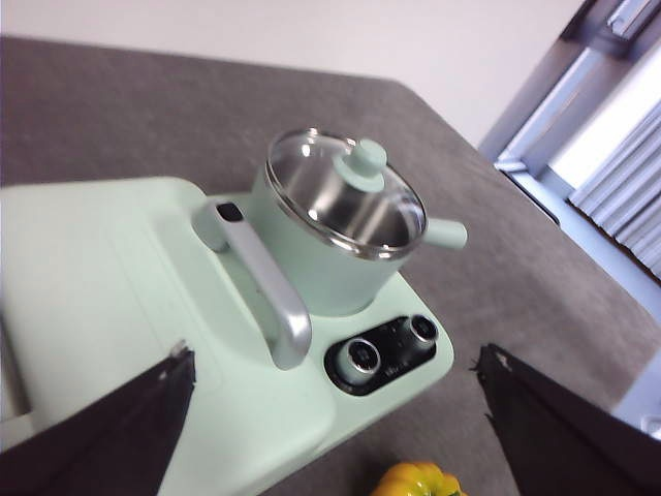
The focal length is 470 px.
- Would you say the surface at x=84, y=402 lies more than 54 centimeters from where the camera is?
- Nope
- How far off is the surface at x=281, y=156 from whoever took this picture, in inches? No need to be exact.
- 16 inches
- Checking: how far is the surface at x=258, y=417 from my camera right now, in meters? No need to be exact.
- 0.29 meters
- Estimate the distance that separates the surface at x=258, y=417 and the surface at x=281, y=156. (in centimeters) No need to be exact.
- 22 centimeters
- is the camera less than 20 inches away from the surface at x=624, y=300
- Nope
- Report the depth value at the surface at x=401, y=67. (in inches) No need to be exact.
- 44 inches
